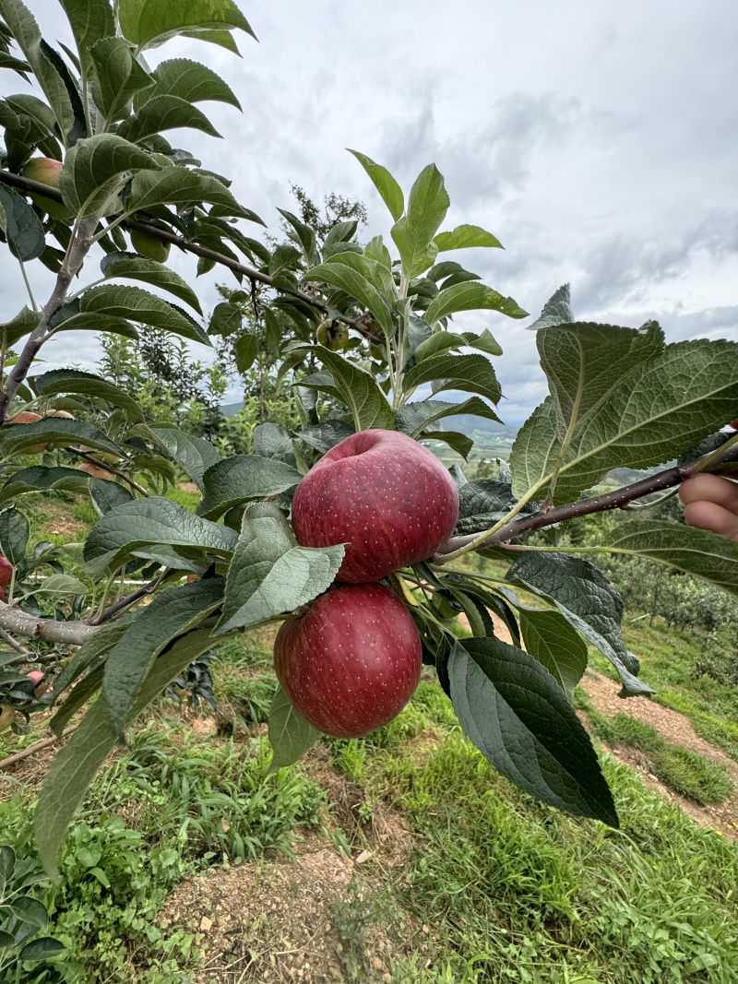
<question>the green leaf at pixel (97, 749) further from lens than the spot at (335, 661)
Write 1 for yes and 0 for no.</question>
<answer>0</answer>
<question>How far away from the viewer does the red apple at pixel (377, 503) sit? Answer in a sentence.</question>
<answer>Along the camera's viewing axis, the red apple at pixel (377, 503) is 28.0 cm out.</answer>
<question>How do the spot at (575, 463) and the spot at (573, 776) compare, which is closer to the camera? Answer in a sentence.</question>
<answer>Measured from the camera, the closer of the spot at (575, 463) and the spot at (573, 776) is the spot at (573, 776).</answer>
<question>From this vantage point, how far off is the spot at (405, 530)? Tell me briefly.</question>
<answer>The depth of the spot at (405, 530) is 28.2 cm.</answer>
